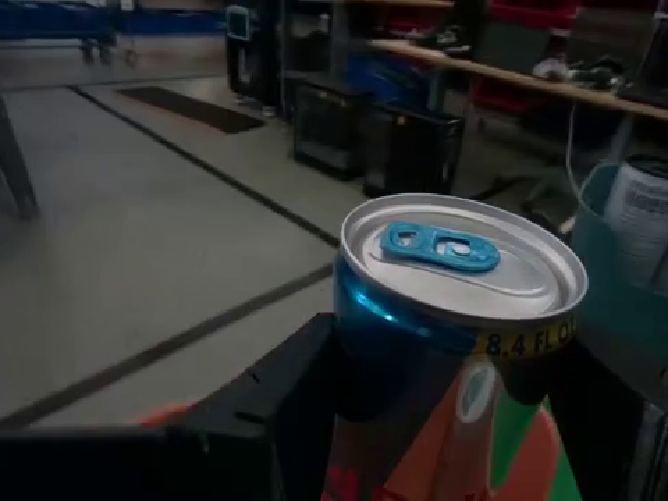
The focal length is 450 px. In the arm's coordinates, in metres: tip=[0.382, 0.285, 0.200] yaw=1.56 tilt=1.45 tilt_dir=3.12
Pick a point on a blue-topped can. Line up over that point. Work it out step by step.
Blue-topped can: pixel (457, 301)
Spot straight below the gripper: (431, 333)
Error right in the image ≈ -0.001 m
Error up in the image ≈ -0.021 m, after correcting for the viewing angle (in raw pixels, the point is above the landing spot)
Image right, in the arm's axes = (cos(yaw), sin(yaw)) = (cos(1.56), sin(1.56)) = (0.011, 1.000)
Image up, in the arm's axes = (-sin(yaw), cos(yaw)) = (-1.000, 0.011)
Move = error right × image right + error up × image up = -0.001 × (0.011, 1.000) + (-0.021) × (-1.000, 0.011) = (0.021, -0.001) m
Target = tip + move = (0.382, 0.285) + (0.021, -0.001) = (0.403, 0.284) m
Length of the move = √(0.021² + (-0.001)²) = 0.021 m
Lined up to begin with (within 0.02 m)? 0.021 ≥ 0.02, so no
